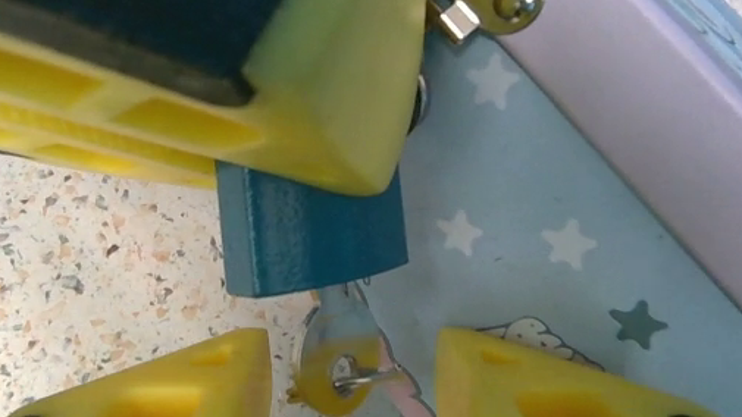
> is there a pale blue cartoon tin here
yes
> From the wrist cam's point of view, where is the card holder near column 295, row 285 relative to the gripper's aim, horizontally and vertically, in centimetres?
no card holder in this image
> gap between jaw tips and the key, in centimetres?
roughly 1.6 cm
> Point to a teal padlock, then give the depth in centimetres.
column 306, row 234, 6.2 cm
